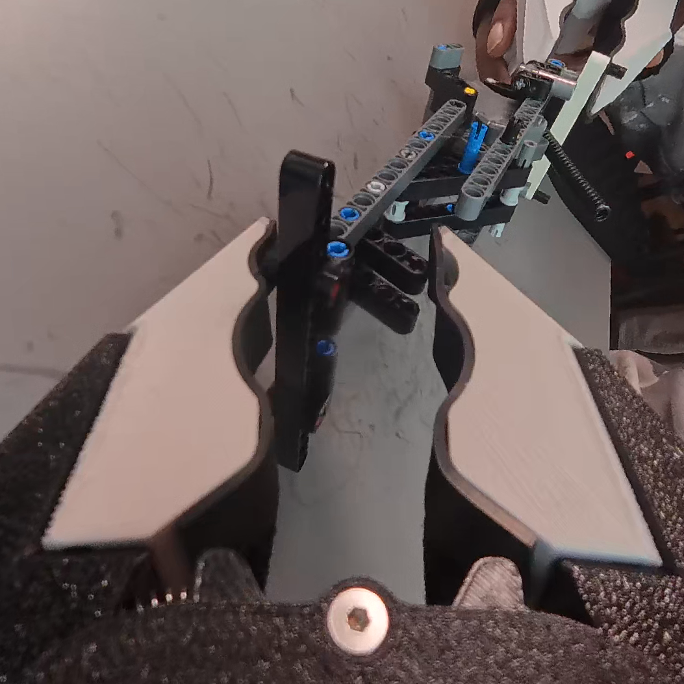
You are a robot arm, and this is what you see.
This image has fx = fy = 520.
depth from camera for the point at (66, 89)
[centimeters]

I'd say 14 cm.

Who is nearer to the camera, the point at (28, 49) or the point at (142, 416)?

The point at (142, 416), by the look of it.

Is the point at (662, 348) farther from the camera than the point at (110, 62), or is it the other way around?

The point at (662, 348), I'd say.

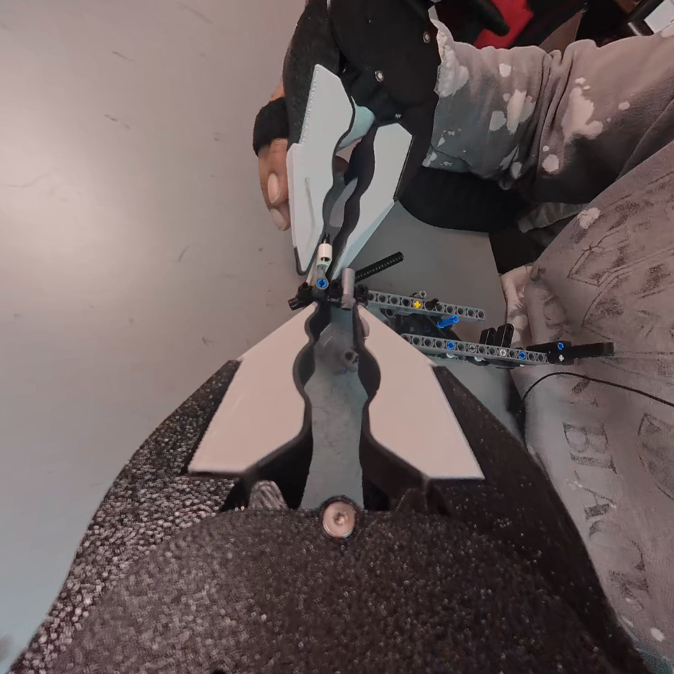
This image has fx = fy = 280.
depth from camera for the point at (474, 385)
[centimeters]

I'd say 26 cm.

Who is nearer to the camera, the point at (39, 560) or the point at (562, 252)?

The point at (39, 560), by the look of it.

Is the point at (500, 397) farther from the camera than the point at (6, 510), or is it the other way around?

The point at (500, 397), I'd say.

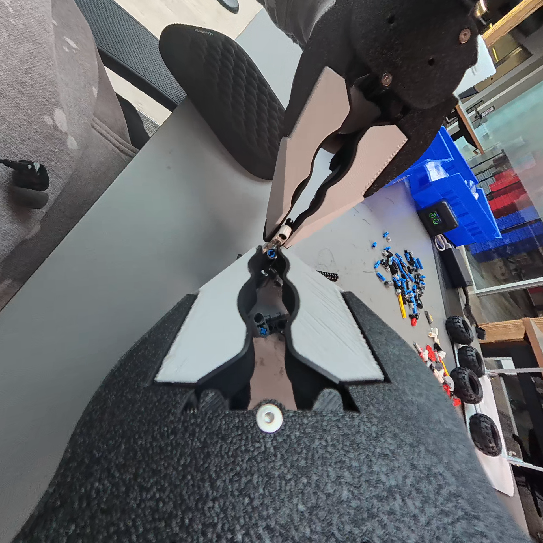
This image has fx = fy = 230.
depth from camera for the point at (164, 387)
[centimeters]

I'd say 6 cm.

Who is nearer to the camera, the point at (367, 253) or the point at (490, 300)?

The point at (367, 253), by the look of it.

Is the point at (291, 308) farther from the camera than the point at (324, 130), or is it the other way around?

The point at (324, 130), I'd say.

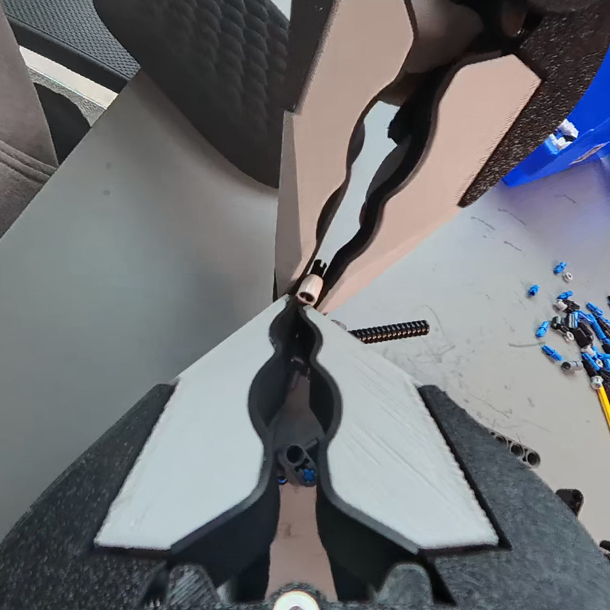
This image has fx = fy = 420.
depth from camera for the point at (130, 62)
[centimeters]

I'd say 35 cm.

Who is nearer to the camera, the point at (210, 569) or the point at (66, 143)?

The point at (210, 569), by the look of it.

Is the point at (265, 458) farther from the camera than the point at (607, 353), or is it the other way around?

The point at (607, 353), I'd say.

